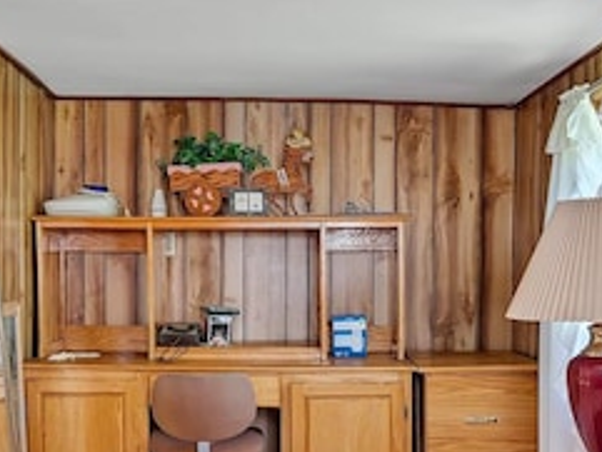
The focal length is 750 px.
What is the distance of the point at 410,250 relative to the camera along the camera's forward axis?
3.95 metres

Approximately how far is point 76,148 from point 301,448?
1936mm

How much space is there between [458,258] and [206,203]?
135cm

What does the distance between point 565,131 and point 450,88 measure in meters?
0.82

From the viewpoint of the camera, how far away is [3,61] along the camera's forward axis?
318 centimetres

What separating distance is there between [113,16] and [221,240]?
1.42m

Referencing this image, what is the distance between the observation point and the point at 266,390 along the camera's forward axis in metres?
3.18

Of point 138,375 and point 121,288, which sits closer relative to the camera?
point 138,375

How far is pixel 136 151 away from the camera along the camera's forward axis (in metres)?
3.90

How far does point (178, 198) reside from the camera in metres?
3.83

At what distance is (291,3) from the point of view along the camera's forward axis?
2.67 meters

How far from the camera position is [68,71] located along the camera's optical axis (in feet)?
11.2

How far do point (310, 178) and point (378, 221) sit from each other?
554 mm

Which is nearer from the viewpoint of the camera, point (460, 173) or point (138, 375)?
point (138, 375)

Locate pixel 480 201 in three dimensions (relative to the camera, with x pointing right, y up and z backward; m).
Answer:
(0.93, 0.11, -4.02)

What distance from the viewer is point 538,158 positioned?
12.2 feet

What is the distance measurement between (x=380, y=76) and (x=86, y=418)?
2023mm

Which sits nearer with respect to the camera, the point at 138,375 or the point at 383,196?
the point at 138,375

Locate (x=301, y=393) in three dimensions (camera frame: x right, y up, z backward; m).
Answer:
(0.00, -0.73, -3.17)

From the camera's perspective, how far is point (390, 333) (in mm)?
3889

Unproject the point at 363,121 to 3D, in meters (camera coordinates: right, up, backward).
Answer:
(0.31, 0.52, -4.00)
